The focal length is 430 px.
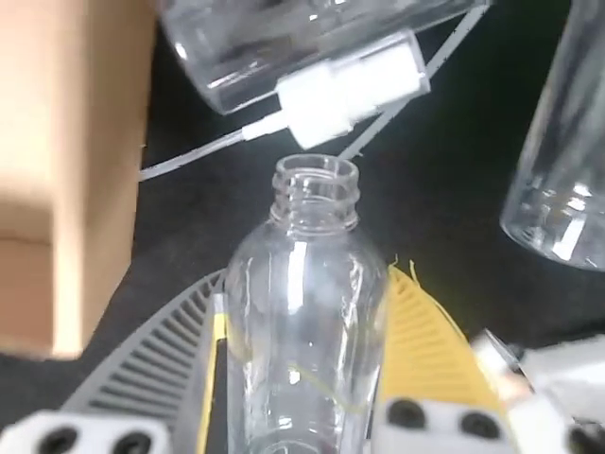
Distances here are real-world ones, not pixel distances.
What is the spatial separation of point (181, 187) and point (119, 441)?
0.10 meters

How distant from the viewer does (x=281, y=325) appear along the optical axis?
0.12 metres

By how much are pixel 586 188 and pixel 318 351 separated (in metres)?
0.09

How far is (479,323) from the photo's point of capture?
0.19 meters

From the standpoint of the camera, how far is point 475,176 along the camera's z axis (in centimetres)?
16.1

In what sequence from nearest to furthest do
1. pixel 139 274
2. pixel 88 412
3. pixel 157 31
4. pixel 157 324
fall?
pixel 88 412 → pixel 157 324 → pixel 157 31 → pixel 139 274

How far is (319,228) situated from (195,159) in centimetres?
5.9

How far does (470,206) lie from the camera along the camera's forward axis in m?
0.17

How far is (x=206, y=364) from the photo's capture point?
116 mm

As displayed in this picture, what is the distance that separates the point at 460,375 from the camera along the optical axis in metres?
0.11

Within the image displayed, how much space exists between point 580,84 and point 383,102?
0.05m

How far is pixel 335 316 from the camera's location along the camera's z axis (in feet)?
0.41

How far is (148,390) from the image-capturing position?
0.10m

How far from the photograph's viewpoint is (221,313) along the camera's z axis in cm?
13.5

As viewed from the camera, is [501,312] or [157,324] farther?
[501,312]

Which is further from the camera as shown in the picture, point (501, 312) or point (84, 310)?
point (501, 312)

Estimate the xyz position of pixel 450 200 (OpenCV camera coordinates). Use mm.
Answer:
(61, -8, 165)

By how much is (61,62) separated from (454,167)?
13.0cm

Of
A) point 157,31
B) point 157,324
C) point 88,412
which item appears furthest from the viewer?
point 157,31

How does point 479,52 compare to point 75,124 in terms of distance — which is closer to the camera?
point 75,124

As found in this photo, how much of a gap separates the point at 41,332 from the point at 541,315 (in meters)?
0.19

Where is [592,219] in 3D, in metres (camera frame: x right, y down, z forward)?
(0.090, 0.000, 0.129)

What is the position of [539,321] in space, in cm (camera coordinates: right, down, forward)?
(10.9, 4.4, 19.0)
